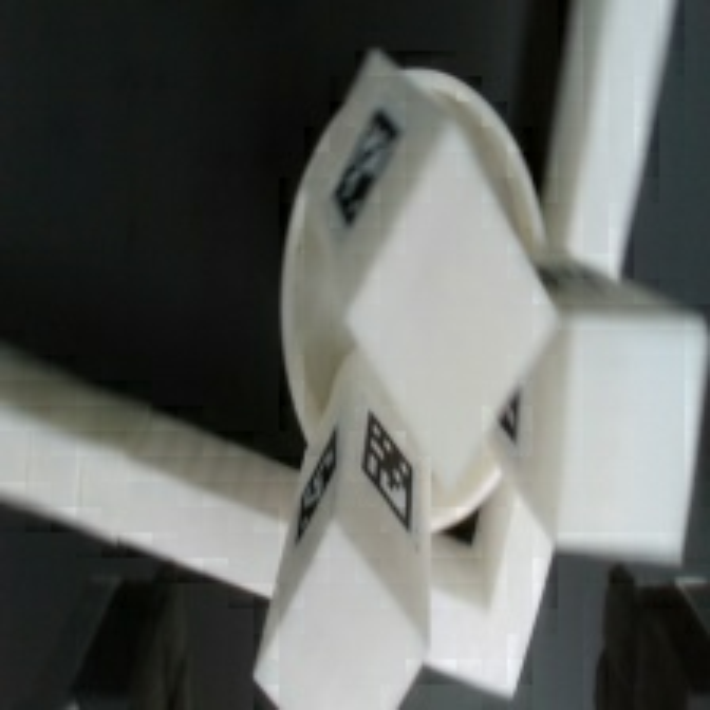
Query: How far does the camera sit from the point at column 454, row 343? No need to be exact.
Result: 12 centimeters from the camera.
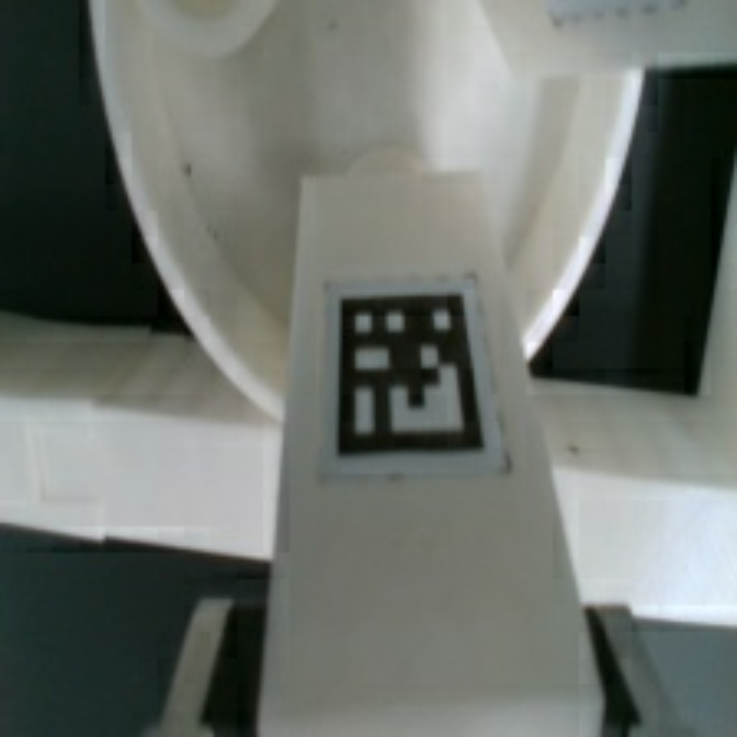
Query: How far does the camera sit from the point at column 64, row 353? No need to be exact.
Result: 14 centimeters from the camera.
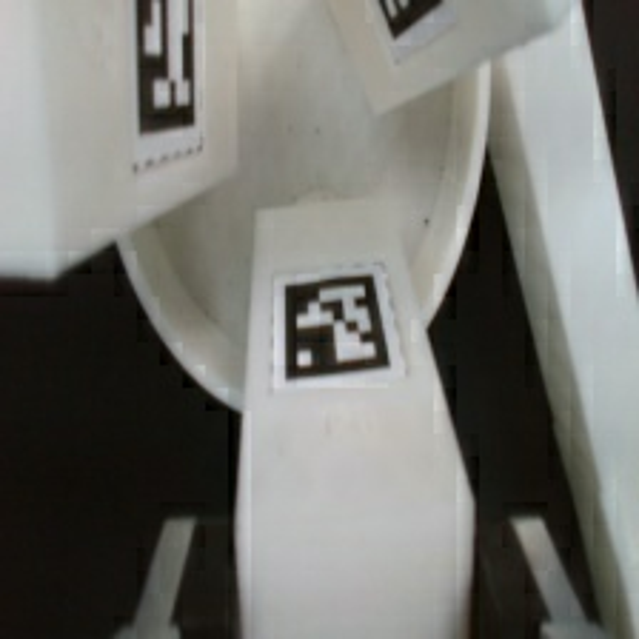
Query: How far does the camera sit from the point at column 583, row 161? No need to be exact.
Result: 12 centimeters from the camera.
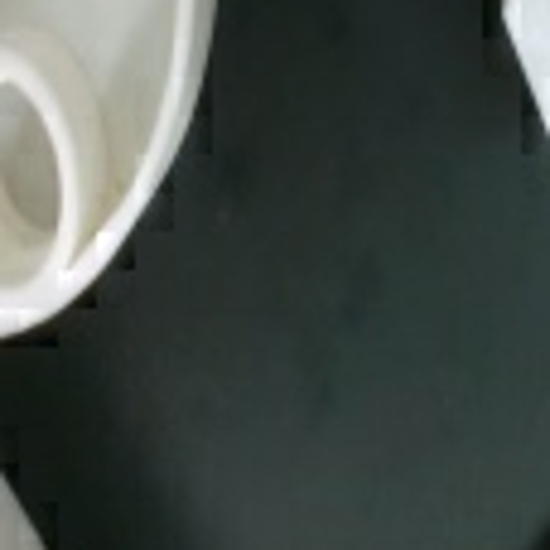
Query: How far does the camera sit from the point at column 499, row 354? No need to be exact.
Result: 20 centimeters from the camera.
